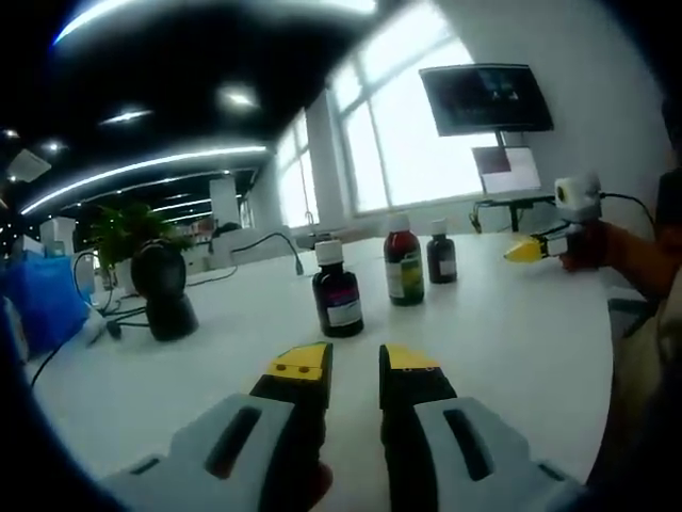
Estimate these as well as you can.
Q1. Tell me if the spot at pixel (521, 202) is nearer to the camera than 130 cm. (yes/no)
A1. yes

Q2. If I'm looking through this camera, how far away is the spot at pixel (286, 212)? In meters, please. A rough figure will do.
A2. 4.24

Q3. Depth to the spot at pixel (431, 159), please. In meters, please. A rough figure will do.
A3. 1.50

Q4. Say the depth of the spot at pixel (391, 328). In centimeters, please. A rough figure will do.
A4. 23

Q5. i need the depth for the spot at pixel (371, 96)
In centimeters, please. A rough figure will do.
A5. 176

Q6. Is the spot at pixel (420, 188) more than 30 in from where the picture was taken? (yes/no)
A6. yes

